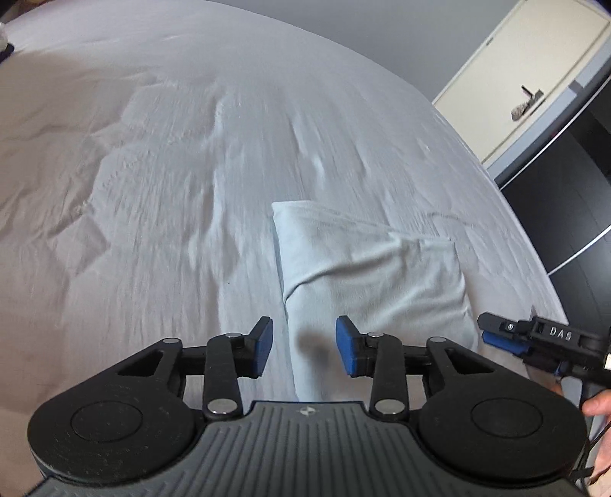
Input: At what distance from the camera does the cream door at pixel (526, 84) appear in inches? Reply in plain English.
Output: Its depth is about 49.8in.
Input: I want to know how far the bed sheet at pixel (152, 190) is from the camera. (Unit: inches) Reply in plain English.
Output: Maybe 8.7in.
Input: the surface at (418, 102) vs the surface at (319, 372), which is further away
Reply in plain English.
Output: The surface at (418, 102).
